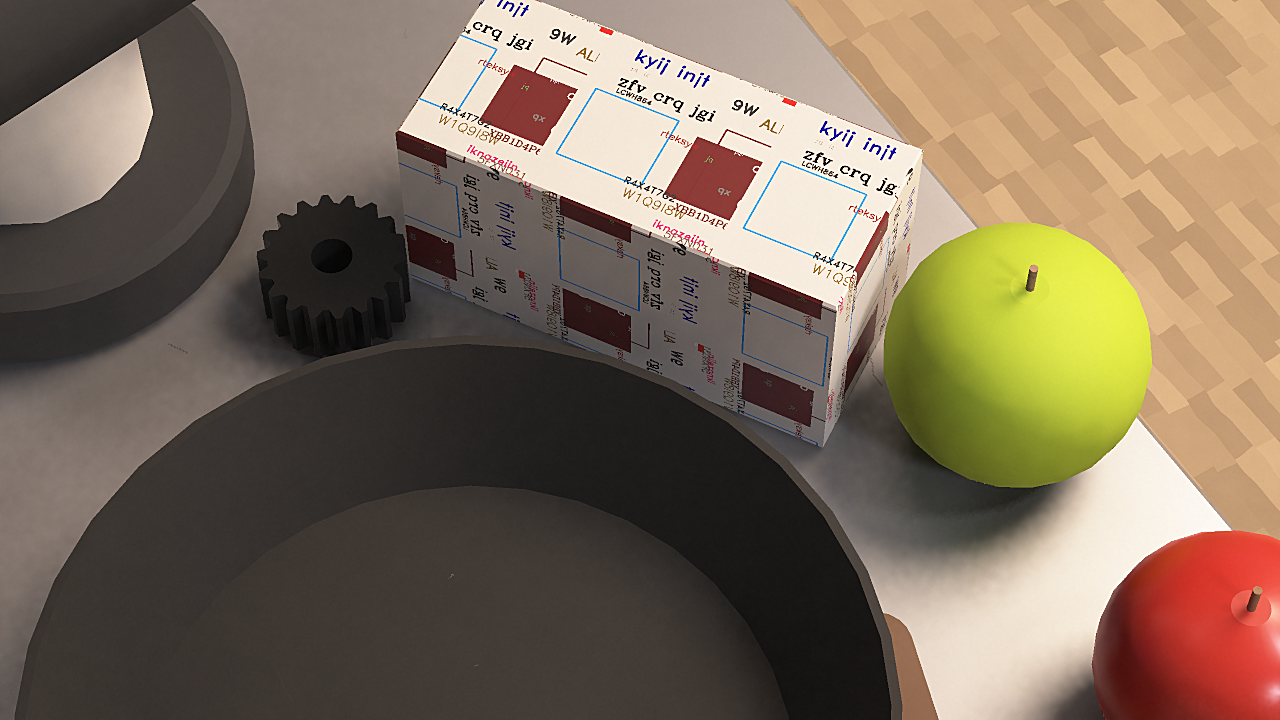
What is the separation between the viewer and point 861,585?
865mm

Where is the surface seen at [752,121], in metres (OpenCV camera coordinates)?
(0.033, -0.070, 0.910)

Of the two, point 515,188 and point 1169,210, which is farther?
point 1169,210

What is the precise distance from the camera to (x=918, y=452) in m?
0.94

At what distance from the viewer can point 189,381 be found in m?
0.95

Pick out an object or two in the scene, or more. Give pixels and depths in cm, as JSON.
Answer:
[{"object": "box", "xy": [658, 212], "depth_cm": 89.3}]

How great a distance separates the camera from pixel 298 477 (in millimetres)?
913

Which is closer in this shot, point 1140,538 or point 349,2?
point 1140,538

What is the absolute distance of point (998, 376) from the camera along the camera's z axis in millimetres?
881

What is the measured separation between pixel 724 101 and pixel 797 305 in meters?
0.07

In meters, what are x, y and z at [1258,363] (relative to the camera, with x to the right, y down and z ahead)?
(0.387, 0.002, 1.956)

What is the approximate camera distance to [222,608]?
0.91 metres

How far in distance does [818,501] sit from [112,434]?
220mm

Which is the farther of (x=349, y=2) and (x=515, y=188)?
(x=349, y=2)

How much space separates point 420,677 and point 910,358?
0.17 metres

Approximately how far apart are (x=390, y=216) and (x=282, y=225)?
0.03 m

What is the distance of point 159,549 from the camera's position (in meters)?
0.89

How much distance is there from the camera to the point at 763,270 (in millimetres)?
883
